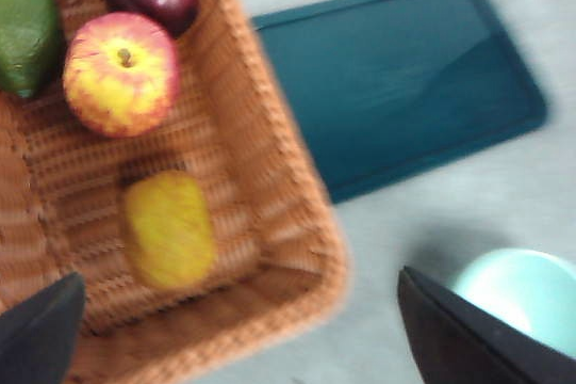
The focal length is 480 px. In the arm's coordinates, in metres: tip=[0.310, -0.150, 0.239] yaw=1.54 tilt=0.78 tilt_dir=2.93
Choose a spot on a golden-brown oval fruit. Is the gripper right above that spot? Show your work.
Golden-brown oval fruit: pixel (167, 225)
Spot straight below the gripper: (195, 334)
Gap right in the picture: about -0.019 m
Gap up in the picture: about 0.057 m
Picture right, in the arm's axes = (cos(yaw), sin(yaw)) = (cos(1.54), sin(1.54)) = (0.031, 1.000)
Picture up, in the arm's axes = (-sin(yaw), cos(yaw)) = (-1.000, 0.031)
Move = gap right * picture right + gap up * picture up = -0.019 * (0.031, 1.000) + 0.057 * (-1.000, 0.031) = (-0.058, -0.017) m
Target = tip + move = (0.310, -0.150) + (-0.058, -0.017) = (0.252, -0.167) m
Length of the move = sqrt((-0.058)^2 + (-0.017)^2) = 0.060 m
Lined up (within 0.02 m)? 0.060 >= 0.02, so no
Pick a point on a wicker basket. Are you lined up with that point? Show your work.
Wicker basket: pixel (33, 182)
Spot straight below the gripper: (195, 334)
Gap right in the picture: about -0.105 m
Gap up in the picture: about 0.095 m
Picture right, in the arm's axes = (cos(yaw), sin(yaw)) = (cos(1.54), sin(1.54)) = (0.031, 1.000)
Picture up, in the arm's axes = (-sin(yaw), cos(yaw)) = (-1.000, 0.031)
Move = gap right * picture right + gap up * picture up = -0.105 * (0.031, 1.000) + 0.095 * (-1.000, 0.031) = (-0.098, -0.102) m
Target = tip + move = (0.310, -0.150) + (-0.098, -0.102) = (0.212, -0.252) m
Length of the move = sqrt((-0.098)^2 + (-0.102)^2) = 0.141 m
Lined up (within 0.02 m)? 0.141 >= 0.02, so no
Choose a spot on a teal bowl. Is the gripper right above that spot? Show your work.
Teal bowl: pixel (520, 286)
Spot straight below the gripper: (195, 334)
Gap right in the picture: about 0.244 m
Gap up in the picture: about 0.041 m
Picture right, in the arm's axes = (cos(yaw), sin(yaw)) = (cos(1.54), sin(1.54)) = (0.031, 1.000)
Picture up, in the arm's axes = (-sin(yaw), cos(yaw)) = (-1.000, 0.031)
Move = gap right * picture right + gap up * picture up = 0.244 * (0.031, 1.000) + 0.041 * (-1.000, 0.031) = (-0.033, 0.245) m
Target = tip + move = (0.310, -0.150) + (-0.033, 0.245) = (0.277, 0.095) m
Length of the move = sqrt((-0.033)^2 + 0.245^2) = 0.247 m
Lined up (within 0.02 m)? 0.247 >= 0.02, so no
